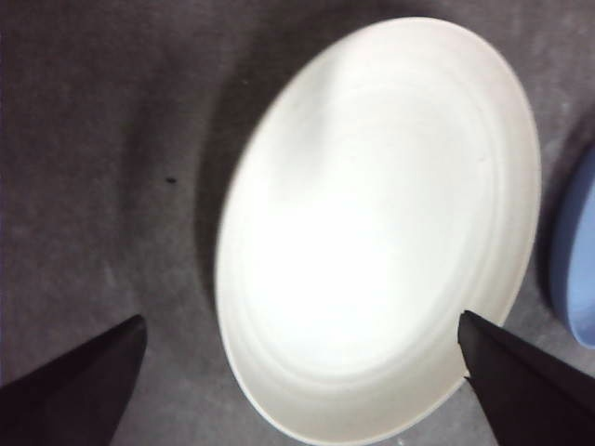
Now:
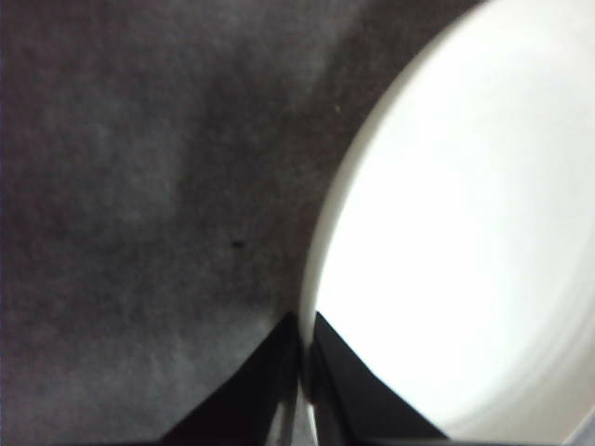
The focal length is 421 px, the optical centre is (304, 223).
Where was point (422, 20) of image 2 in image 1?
[310, 20]
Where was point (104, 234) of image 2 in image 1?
[66, 162]
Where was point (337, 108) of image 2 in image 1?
[246, 82]
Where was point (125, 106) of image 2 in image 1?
[81, 70]
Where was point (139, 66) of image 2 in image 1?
[91, 43]
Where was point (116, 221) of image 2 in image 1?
[75, 153]
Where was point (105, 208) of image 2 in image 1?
[67, 142]
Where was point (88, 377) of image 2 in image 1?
[55, 273]
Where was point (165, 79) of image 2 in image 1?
[109, 53]
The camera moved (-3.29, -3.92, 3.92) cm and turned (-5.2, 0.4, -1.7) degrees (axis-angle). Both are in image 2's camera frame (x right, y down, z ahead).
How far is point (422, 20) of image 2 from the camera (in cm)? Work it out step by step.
In image 1: (310, 20)
Lens distortion: small
Corrected for the turn = (310, 20) rotated by (5.2, -0.4, 1.7) degrees = (314, -29)
Parallax in x = 314 - 422 = -108 px
Pixels from centre = 314 - 304 = 10 px
Depth = (focal length * move right - pixels from centre * move ahead) / parallax = (421 * (-3.29) - 10 * 3.92) / (-108) = (-1385.09 - 39.2) / (-108) = -1424.29 / (-108) = 13.2 cm
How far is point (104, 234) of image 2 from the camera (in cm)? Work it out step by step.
In image 1: (66, 162)
Lens distortion: small
Corrected for the turn = (66, 162) rotated by (5.2, -0.4, 1.7) degrees = (60, 115)
Parallax in y = 115 - 234 = -119 px
Pixels from centre = 115 - 223 = -108 px
Depth = (focal length * move down - pixels from centre * move ahead) / parallax = (421 * (-3.92) - (-108) * 3.92) / (-119) = (-1650.32 - (-423.36)) / (-119) = -1226.96 / (-119) = 10.3 cm
